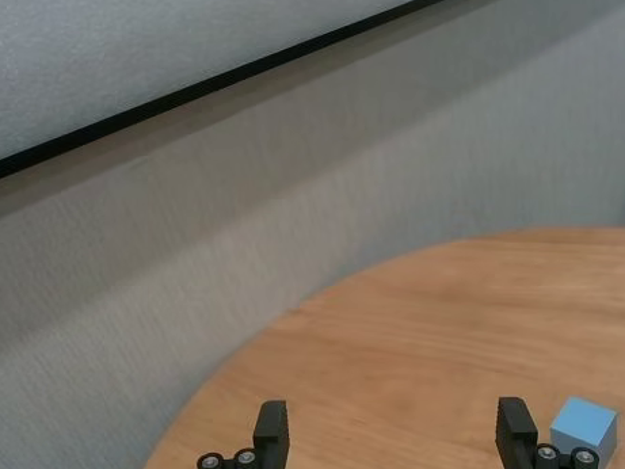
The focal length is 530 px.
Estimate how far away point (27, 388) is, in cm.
41.5
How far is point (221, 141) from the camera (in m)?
0.480
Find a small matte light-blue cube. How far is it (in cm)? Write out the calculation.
Location: (583, 423)
Edges: (558, 415), (616, 446)
Size in the image = sqrt((616 - 558)**2 + (446 - 415)**2) = 66 px
Real size ~ 4.1 cm
Distance = focal length * real size / size in the image = 530 * 4.1 / 66 = 32.9 cm
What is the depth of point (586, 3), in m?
0.848
